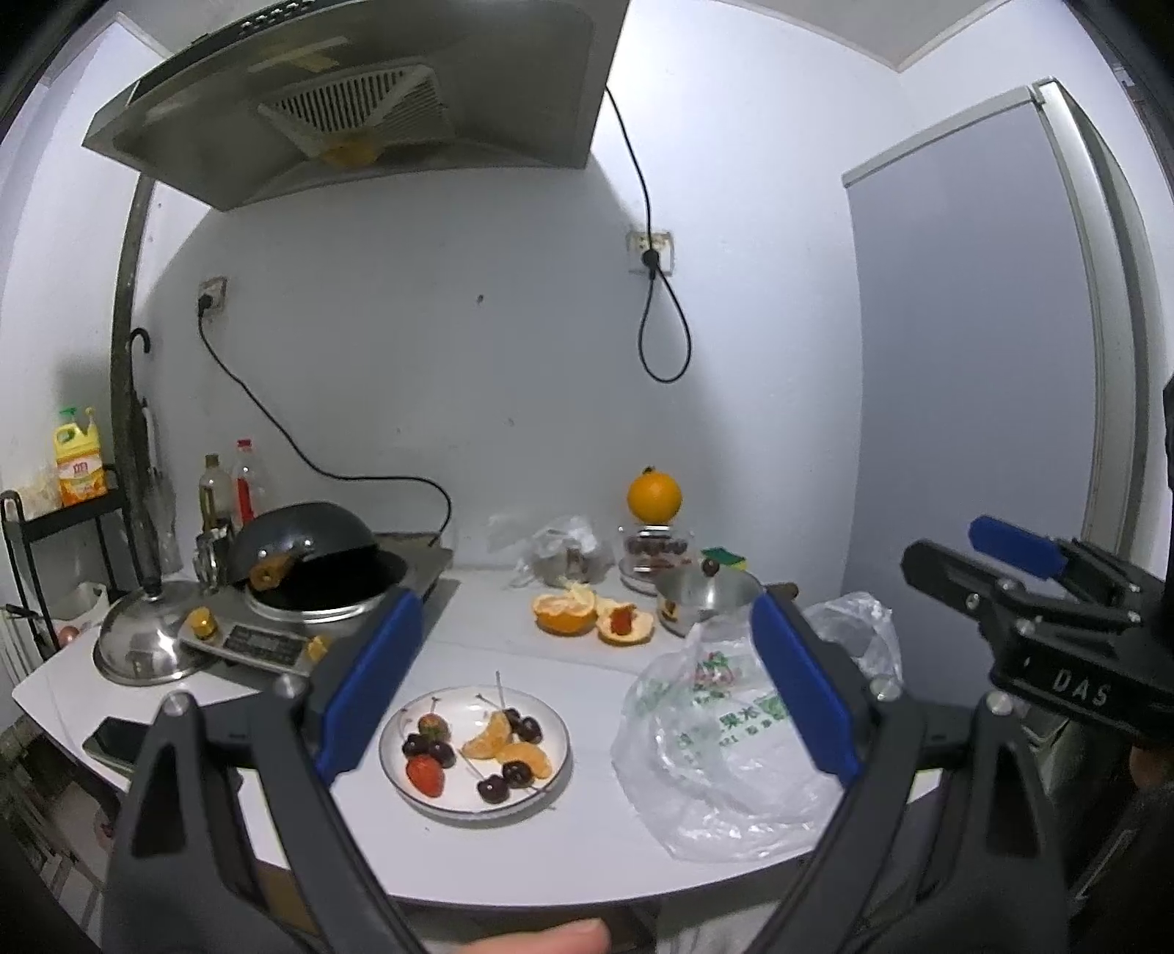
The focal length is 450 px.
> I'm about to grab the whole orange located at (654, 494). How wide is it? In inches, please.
Approximately 4 in.
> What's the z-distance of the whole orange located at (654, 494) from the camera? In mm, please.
Approximately 752 mm.
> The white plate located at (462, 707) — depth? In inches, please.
Approximately 17 in.
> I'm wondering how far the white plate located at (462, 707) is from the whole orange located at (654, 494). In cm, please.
Approximately 46 cm.
